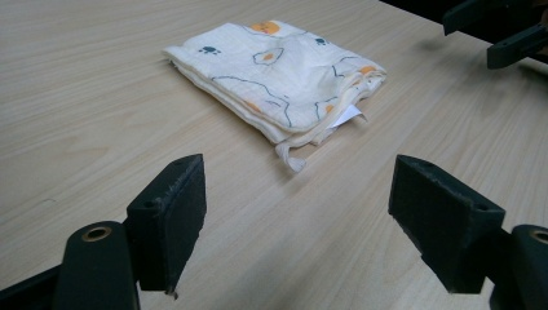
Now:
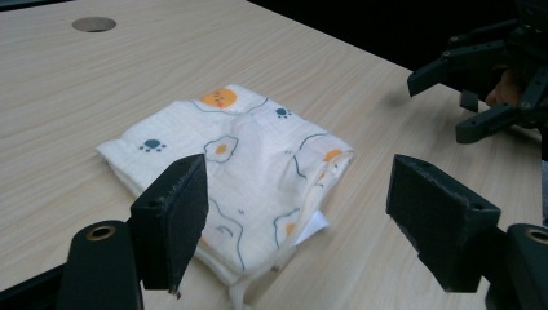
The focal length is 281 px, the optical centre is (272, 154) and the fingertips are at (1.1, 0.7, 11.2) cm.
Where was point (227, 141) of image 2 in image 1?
[273, 51]
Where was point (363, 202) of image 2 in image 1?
[394, 112]
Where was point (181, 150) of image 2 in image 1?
[234, 55]
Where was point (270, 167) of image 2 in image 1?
[311, 73]
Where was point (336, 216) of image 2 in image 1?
[369, 117]
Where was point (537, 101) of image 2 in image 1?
out of view
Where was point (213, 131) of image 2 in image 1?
[261, 46]
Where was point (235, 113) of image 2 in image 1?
[279, 37]
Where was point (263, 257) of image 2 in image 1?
[306, 122]
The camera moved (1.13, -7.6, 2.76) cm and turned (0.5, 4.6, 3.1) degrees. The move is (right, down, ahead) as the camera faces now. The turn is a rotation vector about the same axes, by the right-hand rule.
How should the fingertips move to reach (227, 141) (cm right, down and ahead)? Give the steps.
Same point in image 1: (273, 51)
Lens distortion: small
Corrected for the turn = (273, 51) rotated by (-0.5, -4.6, -3.1) degrees = (245, 54)
Parallax in y = 54 - 141 = -87 px
Pixels from centre = 54 - 154 = -100 px
Depth = (focal length × move down - pixels from centre × move ahead) / parallax = (281 × (-7.6) - (-100) × 2.76) / (-87) = (-2135.6 - (-276)) / (-87) = -1859.6 / (-87) = 21.4 cm
Right of the camera = (x - centre x) × depth / focal length = (227 - 272) × 21.4 / 281 = -3.4 cm
Down from the camera = (y - centre y) × depth / focal length = (141 - 154) × 21.4 / 281 = -1.0 cm
Offset = (right, down, depth) - fingertips = (-3.4, -1.0, 21.4) - (1.1, 0.7, 11.2) = (-4.5, -1.7, 10.2) cm
Between the fingers? no
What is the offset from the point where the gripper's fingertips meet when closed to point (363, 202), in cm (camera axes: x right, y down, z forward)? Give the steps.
Same point in image 1: (394, 112)
Lens distortion: small
Corrected for the turn = (394, 112) rotated by (-0.5, -4.6, -3.1) degrees = (366, 110)
Parallax in y = 110 - 202 = -92 px
Pixels from centre = 110 - 154 = -44 px
Depth = (focal length × move down - pixels from centre × move ahead) / parallax = (281 × (-7.6) - (-44) × 2.76) / (-92) = (-2135.6 - (-121.44)) / (-92) = -2014.16 / (-92) = 21.9 cm
Right of the camera = (x - centre x) × depth / focal length = (363 - 272) × 21.9 / 281 = 7.1 cm
Down from the camera = (y - centre y) × depth / focal length = (202 - 154) × 21.9 / 281 = 3.7 cm
Offset = (right, down, depth) - fingertips = (7.1, 3.7, 21.9) - (1.1, 0.7, 11.2) = (6.0, 3.0, 10.7) cm
Between the fingers? no
